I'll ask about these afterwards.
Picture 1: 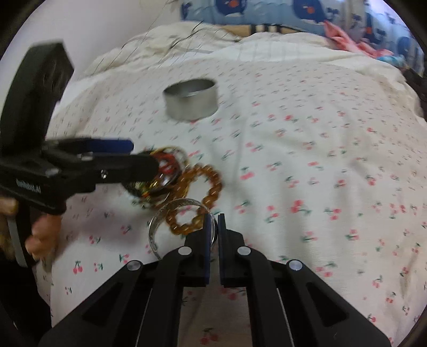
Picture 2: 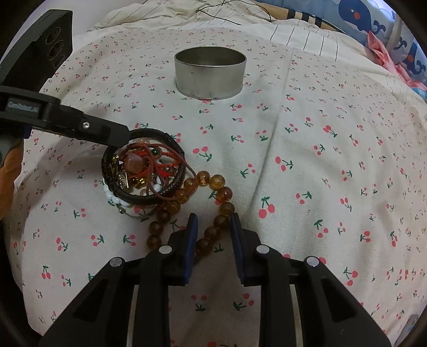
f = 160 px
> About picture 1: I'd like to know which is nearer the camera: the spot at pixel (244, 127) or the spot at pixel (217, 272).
the spot at pixel (217, 272)
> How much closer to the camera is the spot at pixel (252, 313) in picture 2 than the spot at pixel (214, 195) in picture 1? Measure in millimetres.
88 mm
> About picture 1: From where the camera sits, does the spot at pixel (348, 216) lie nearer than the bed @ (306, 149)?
yep
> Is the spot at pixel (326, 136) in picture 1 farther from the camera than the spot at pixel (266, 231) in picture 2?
yep
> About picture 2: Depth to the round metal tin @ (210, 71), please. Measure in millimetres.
160 mm
